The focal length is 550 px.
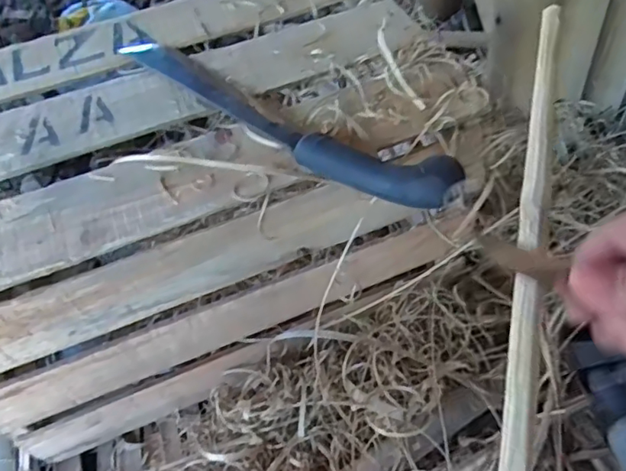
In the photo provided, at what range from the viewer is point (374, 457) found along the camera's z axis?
0.606m

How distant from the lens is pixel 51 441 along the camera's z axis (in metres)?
0.646

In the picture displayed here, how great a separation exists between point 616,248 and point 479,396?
1.390 ft

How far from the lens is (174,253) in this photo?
486mm

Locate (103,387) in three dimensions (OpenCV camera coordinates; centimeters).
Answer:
(-23.6, 17.0, 61.6)

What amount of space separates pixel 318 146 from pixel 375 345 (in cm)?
29.2

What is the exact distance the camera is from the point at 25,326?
48.7 centimetres

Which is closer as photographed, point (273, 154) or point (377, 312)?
point (273, 154)

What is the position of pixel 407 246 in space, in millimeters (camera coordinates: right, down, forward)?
(106, 12, 616)

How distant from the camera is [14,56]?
2.024 feet

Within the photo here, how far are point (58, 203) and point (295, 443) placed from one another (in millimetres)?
370

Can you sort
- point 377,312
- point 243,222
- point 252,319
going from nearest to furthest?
point 243,222 < point 252,319 < point 377,312

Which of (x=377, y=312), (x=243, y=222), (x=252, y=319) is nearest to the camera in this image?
(x=243, y=222)

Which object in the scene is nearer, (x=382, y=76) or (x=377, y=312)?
(x=382, y=76)

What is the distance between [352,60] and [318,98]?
58 millimetres

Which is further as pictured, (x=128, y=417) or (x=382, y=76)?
(x=128, y=417)

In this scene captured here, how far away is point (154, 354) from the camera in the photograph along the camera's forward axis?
60.1cm

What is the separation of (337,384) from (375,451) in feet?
0.320

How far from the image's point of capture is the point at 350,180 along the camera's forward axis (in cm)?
45.3

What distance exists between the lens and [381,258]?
62.5 centimetres

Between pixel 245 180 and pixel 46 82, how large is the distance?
10.95 inches

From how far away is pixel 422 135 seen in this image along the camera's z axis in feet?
1.619

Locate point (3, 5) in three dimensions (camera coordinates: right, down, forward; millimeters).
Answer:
(-757, -561, 1340)
